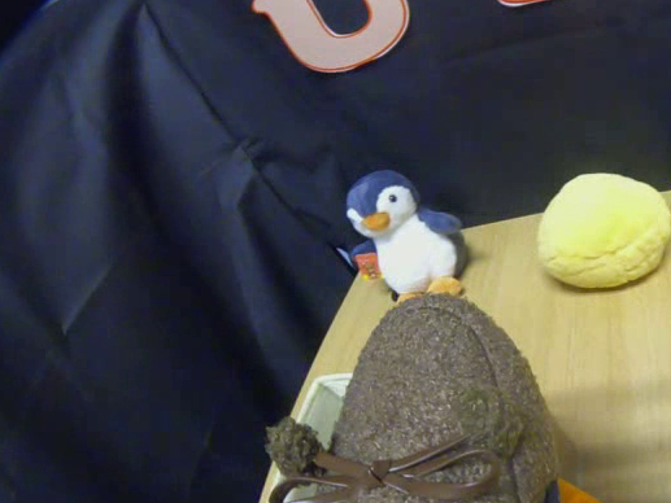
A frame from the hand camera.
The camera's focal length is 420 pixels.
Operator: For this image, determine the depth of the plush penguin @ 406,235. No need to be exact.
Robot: 583 millimetres
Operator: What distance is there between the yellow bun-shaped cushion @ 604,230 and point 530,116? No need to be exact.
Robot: 335 millimetres
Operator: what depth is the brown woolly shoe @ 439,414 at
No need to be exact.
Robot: 127 millimetres
